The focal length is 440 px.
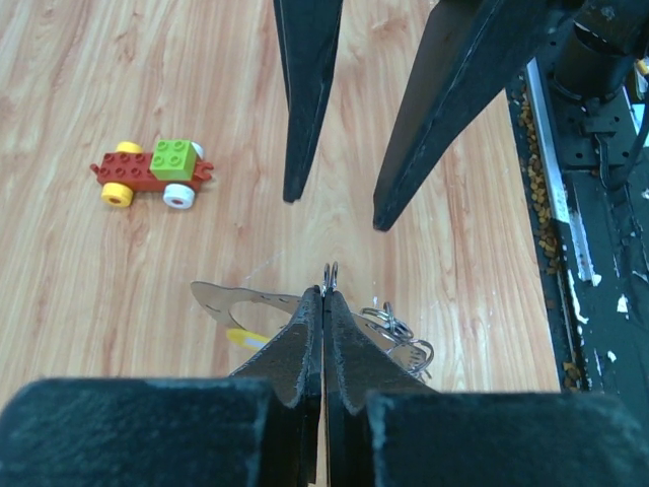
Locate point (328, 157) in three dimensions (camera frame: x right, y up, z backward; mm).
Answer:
(4, 84, -432)

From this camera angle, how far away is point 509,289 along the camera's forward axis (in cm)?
36.1

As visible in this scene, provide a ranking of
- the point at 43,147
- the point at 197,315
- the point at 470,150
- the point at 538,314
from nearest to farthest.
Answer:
the point at 538,314, the point at 197,315, the point at 470,150, the point at 43,147

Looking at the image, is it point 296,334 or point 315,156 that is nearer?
point 296,334

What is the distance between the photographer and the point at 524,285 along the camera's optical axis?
1.182 ft

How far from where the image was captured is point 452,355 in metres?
0.34

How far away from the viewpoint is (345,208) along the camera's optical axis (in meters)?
0.41

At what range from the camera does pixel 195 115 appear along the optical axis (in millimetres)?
473

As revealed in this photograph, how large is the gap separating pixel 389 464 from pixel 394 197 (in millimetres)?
108

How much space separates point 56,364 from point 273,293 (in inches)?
7.79

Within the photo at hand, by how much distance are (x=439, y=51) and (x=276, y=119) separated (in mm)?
358

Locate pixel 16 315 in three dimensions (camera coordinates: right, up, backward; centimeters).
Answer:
(-28.1, -6.5, -39.8)

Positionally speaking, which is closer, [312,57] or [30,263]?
[312,57]

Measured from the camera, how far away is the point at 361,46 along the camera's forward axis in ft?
1.60

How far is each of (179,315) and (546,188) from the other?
0.35 metres

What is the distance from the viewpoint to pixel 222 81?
48.9cm

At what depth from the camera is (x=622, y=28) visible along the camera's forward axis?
33.3 centimetres

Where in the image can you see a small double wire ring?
(330, 273)
